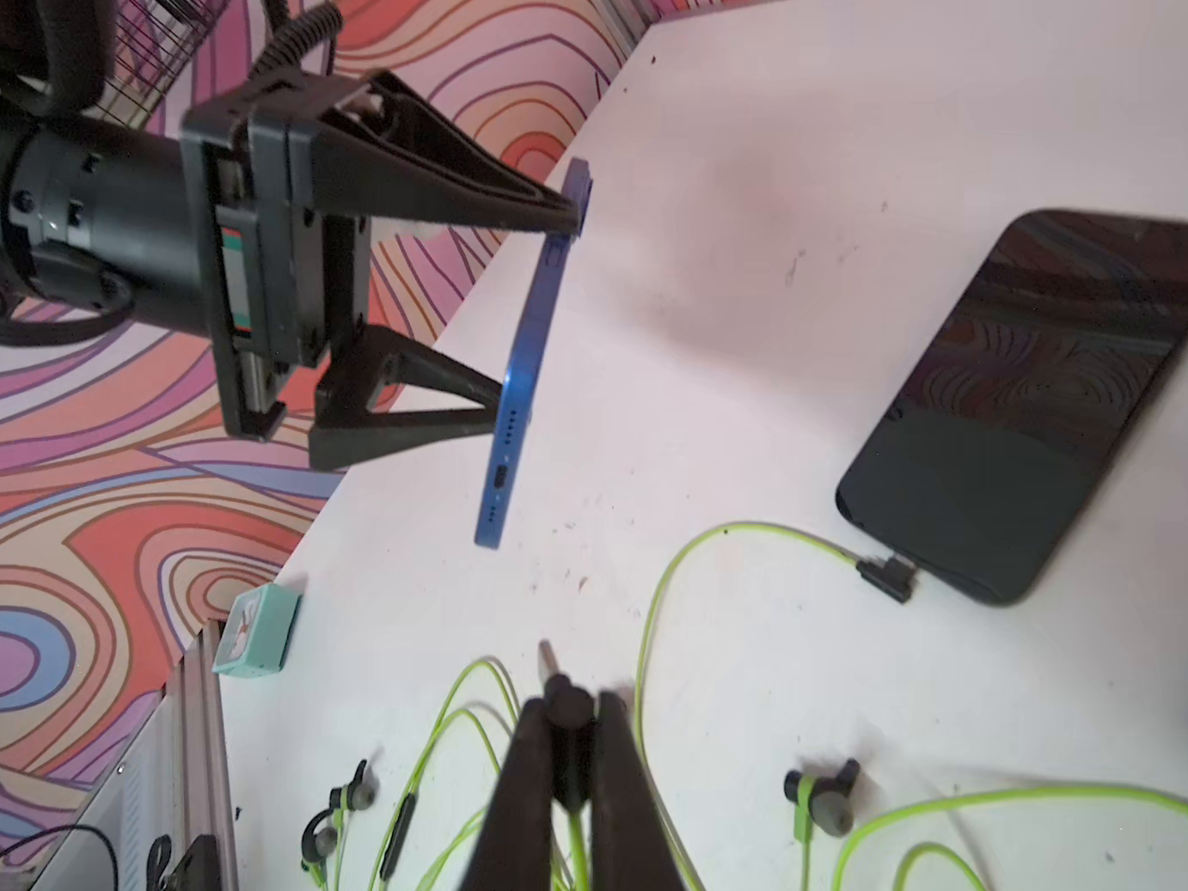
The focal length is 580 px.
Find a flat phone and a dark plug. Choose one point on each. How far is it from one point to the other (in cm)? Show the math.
Flat phone: at (1050, 393), depth ≈ 21.6 cm
Dark plug: at (567, 702), depth ≈ 8.8 cm
Difference in the image plane ≈ 18.5 cm
Depth difference = 21.6 - 8.8 = 12.8 cm
Straight-line distance = sqrt(difference in the image plane^2 + depth difference^2) = sqrt(18.5^2 + 12.8^2) = 22.5 cm
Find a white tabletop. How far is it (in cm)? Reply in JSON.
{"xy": [853, 106], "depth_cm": 35.4}
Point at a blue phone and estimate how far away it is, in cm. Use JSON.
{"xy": [525, 356], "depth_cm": 15.8}
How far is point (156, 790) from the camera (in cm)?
48.5
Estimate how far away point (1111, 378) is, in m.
0.207
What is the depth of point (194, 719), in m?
0.502
